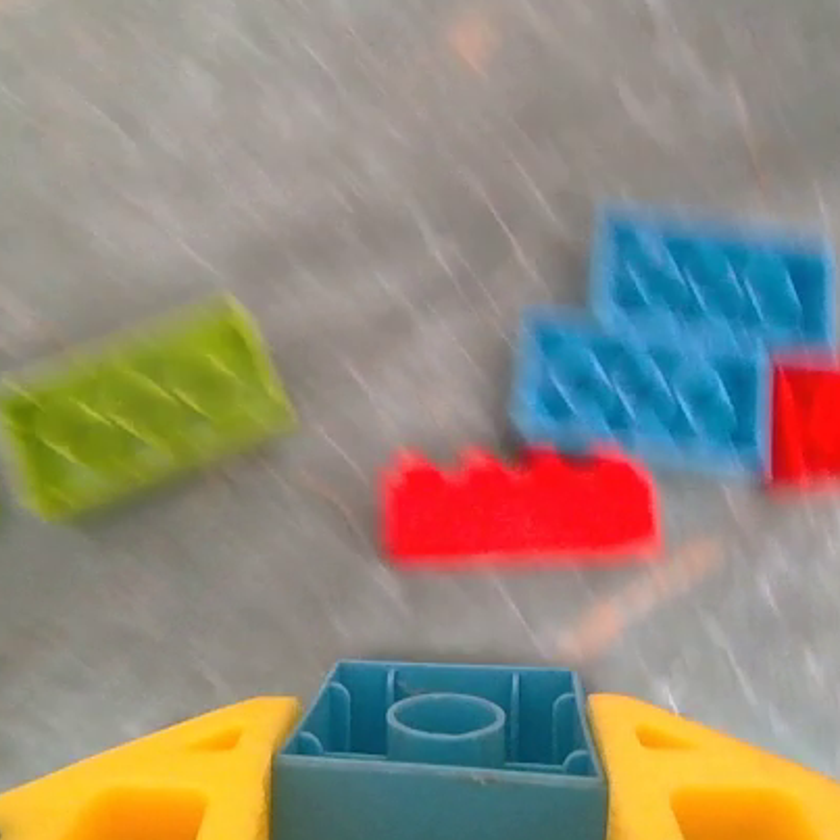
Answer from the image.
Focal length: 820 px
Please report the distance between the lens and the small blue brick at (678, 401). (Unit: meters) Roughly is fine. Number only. 0.21
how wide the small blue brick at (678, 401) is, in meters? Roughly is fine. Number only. 0.03
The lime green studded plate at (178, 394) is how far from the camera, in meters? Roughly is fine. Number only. 0.20
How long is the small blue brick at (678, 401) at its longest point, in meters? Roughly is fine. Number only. 0.07
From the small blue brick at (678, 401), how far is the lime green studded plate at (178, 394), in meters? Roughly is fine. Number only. 0.13
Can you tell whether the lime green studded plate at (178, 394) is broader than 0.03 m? Yes.
